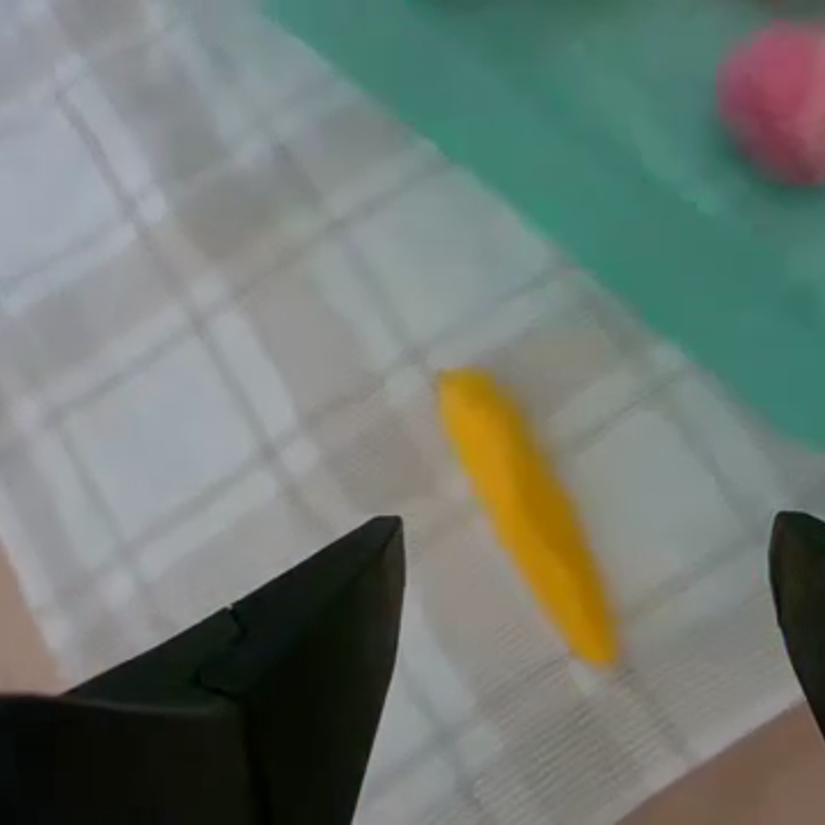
left or right: which way does the slim yellow-orange carrot at pixel x=530, y=516 go to reach the pink-red fruit at pixel x=796, y=104? Return JSON. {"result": "right"}
Tell me whether the slim yellow-orange carrot at pixel x=530, y=516 needs to go down or up in the image to reach the pink-red fruit at pixel x=796, y=104. Return JSON. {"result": "up"}
Would the fingertips end up beyond the pink-red fruit at pixel x=796, y=104 if the gripper moved forward exactly 0.12m? Return JSON. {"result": true}
